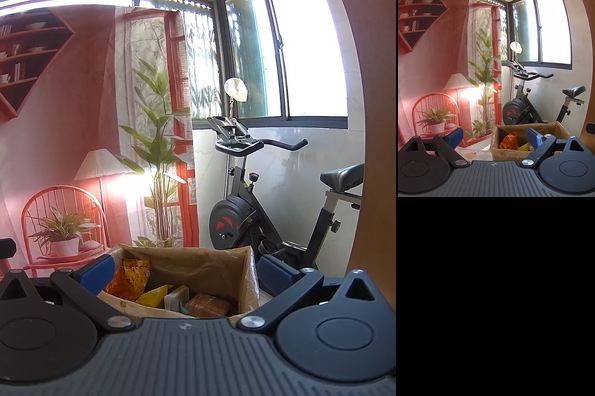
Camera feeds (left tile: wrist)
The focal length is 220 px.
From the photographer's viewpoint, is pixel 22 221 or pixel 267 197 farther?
pixel 267 197

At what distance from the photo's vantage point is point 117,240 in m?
1.061

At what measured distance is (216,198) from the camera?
1722 mm

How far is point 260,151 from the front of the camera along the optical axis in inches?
58.91

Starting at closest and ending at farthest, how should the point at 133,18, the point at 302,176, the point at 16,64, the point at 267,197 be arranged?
the point at 16,64
the point at 133,18
the point at 302,176
the point at 267,197

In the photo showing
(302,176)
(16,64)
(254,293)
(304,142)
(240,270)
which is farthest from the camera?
(302,176)

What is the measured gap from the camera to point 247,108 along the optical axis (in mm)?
1704

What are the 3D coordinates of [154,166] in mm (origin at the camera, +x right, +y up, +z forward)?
(-213, 155, 1093)

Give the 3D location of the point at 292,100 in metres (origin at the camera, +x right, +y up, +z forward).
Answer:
(0.647, 0.658, 1.349)

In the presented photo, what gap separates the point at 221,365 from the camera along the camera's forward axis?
4.1 cm

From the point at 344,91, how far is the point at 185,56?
0.918 metres

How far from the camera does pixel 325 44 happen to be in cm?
97.8

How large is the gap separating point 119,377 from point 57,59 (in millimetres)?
1107

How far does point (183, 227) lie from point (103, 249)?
18.02 inches

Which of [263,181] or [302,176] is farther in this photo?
[263,181]

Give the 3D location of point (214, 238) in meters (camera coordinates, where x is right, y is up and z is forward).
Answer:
(0.121, -0.291, 1.624)

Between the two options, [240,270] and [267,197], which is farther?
[267,197]

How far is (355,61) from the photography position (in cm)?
80.7

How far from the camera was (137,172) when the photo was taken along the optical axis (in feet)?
3.449

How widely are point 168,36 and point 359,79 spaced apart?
1022 millimetres

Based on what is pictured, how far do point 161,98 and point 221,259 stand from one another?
2.873 feet

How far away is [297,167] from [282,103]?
0.479 metres

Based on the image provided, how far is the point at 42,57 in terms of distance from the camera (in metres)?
0.670
